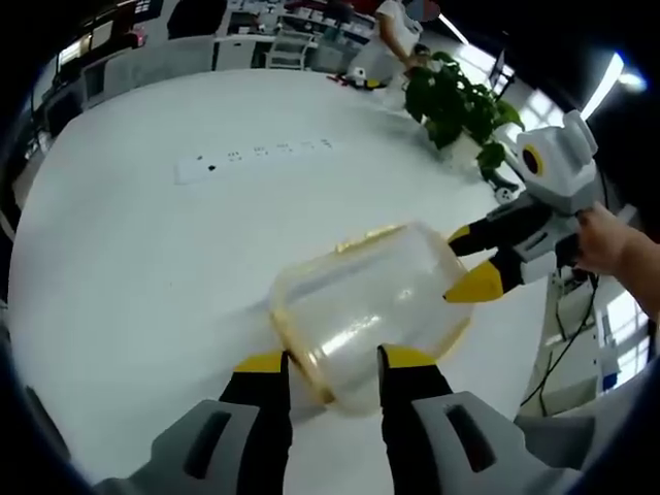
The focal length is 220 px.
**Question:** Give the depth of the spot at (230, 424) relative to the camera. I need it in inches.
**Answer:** From where the picture was taken, the spot at (230, 424) is about 1.8 inches away.

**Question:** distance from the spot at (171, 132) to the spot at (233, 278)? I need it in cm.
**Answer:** The direct distance between the spot at (171, 132) and the spot at (233, 278) works out to 32.1 centimeters.

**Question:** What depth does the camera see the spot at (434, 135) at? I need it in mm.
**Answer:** In camera coordinates, the spot at (434, 135) has a depth of 477 millimeters.

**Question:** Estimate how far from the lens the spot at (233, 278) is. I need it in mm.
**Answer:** The spot at (233, 278) lies at roughly 192 millimeters from the camera.

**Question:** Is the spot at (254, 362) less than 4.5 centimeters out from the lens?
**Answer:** No.

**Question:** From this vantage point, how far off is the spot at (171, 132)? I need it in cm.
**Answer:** The spot at (171, 132) lies at roughly 27.0 centimeters from the camera.

